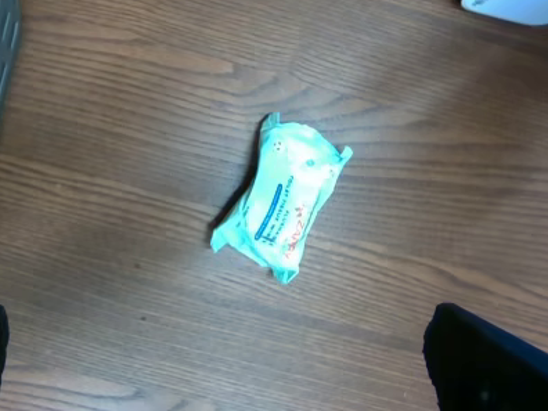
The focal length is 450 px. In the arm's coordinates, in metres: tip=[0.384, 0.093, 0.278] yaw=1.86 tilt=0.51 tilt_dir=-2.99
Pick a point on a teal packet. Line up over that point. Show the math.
Teal packet: at (263, 229)
Spot straight below the gripper: (184, 219)
Gap right in the image ~ 0.062 m
Gap up in the image ~ -0.005 m
Image right, in the arm's axes = (cos(yaw), sin(yaw)) = (cos(1.86), sin(1.86)) = (-0.285, 0.958)
Image up, in the arm's axes = (-sin(yaw), cos(yaw)) = (-0.958, -0.285)
Move = gap right * image right + gap up * image up = 0.062 * (-0.285, 0.958) + (-0.005) * (-0.958, -0.285) = (-0.013, 0.061) m
New position = tip + move = (0.384, 0.093) + (-0.013, 0.061) = (0.371, 0.154) m
Distance to move = sqrt((-0.013)**2 + 0.061**2) = 0.062 m
Lined up before moving (within 0.02 m)? 0.062 >= 0.02, so no
